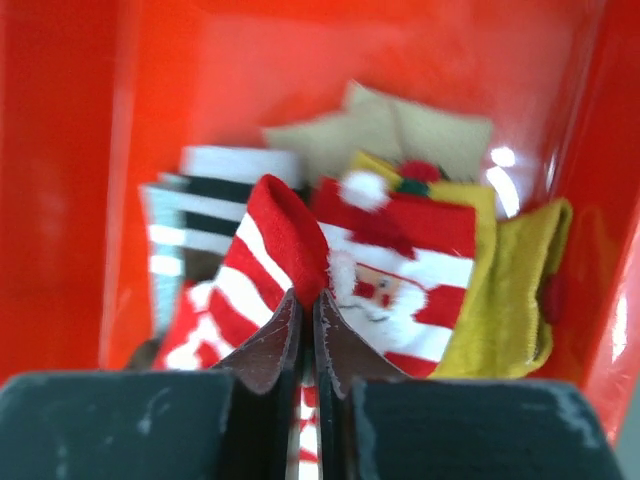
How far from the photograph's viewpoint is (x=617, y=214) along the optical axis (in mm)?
118

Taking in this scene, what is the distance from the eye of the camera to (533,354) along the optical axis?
13.8 centimetres

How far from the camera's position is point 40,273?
8.95 inches

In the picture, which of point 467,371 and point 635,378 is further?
point 467,371

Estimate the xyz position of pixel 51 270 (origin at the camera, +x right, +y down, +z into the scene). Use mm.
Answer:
(-161, 16, 233)

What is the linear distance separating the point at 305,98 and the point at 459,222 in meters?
0.105

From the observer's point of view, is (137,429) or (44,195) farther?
(44,195)

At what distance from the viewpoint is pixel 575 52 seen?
0.167 m

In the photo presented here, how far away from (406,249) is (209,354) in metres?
0.110

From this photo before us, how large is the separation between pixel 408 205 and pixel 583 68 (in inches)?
3.76

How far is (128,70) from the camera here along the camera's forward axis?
242 mm

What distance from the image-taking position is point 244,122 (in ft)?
0.730

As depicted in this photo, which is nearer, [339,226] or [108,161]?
[339,226]

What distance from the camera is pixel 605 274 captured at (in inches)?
4.61

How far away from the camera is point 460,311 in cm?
15.9

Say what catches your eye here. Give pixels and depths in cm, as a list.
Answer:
- Santa sock [400,270]: 16.8 cm
- red-and-white striped sock [275,245]: 15.1 cm

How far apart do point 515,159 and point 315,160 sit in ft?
0.307

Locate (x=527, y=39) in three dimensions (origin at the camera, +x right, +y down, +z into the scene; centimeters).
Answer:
(9.3, -9.1, 17.3)
